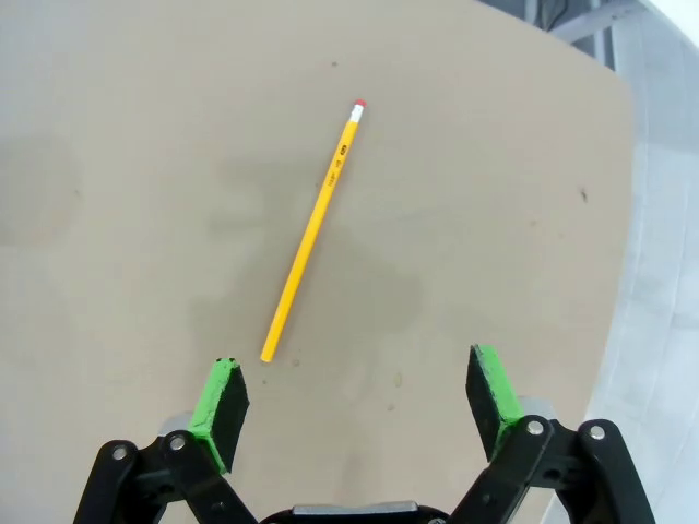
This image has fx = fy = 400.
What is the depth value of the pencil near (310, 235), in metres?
0.257
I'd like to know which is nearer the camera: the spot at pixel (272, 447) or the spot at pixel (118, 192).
spot at pixel (118, 192)
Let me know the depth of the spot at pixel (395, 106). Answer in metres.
0.262
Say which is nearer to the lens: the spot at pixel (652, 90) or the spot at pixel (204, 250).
spot at pixel (204, 250)
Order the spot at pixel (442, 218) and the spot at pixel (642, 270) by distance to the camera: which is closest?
spot at pixel (442, 218)
